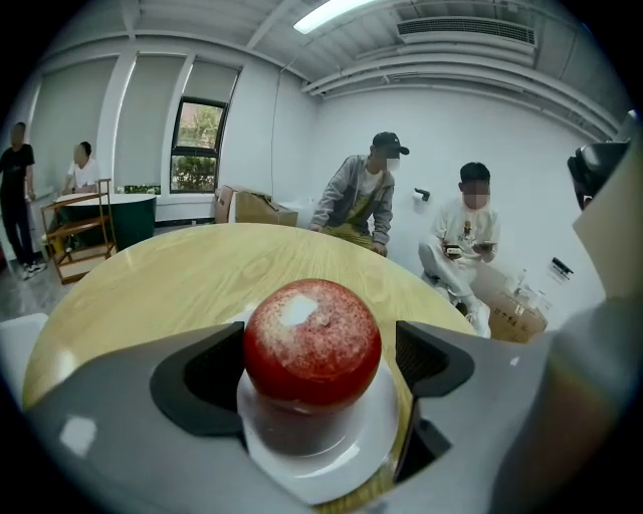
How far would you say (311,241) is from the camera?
340 millimetres

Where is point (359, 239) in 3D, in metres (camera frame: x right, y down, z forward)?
(0.288, -0.114, 1.228)

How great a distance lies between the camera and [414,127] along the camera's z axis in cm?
131.4

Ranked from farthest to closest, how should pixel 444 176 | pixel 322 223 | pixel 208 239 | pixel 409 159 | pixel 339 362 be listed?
pixel 409 159 > pixel 444 176 > pixel 322 223 > pixel 208 239 > pixel 339 362

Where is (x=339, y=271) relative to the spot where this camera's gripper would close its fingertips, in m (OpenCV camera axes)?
(0.017, -0.023, 0.139)

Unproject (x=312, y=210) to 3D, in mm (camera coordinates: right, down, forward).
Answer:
(-183, -694, 2387)

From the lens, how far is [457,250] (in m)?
0.583

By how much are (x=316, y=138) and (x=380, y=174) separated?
2.075 meters

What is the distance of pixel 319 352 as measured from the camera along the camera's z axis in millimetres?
79

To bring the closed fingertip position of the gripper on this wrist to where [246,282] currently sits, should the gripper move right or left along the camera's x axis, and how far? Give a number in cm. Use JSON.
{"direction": "left", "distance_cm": 10.3}

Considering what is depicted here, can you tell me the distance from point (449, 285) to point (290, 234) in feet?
2.543

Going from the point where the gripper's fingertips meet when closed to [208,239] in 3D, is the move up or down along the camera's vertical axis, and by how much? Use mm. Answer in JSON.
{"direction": "up", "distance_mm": 78}

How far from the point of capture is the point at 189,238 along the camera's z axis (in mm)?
216

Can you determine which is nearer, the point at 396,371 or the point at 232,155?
the point at 396,371

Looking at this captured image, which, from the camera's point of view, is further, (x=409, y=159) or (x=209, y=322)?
(x=409, y=159)

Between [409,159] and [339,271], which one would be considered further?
[409,159]

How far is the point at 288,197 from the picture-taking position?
2685 mm

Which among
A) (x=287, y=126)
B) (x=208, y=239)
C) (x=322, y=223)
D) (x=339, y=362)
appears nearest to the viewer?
(x=339, y=362)

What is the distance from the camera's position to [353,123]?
182.0cm

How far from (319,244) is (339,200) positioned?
792 millimetres

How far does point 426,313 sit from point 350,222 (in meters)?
1.064

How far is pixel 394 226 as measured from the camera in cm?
175.0

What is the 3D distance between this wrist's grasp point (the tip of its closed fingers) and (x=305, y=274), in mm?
116

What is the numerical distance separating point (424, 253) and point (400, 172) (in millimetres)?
1352

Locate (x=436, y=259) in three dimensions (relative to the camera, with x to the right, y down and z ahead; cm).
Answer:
(55.0, 3.1, 64.4)

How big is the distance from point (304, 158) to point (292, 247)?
2.837 m

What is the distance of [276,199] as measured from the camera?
2568 mm
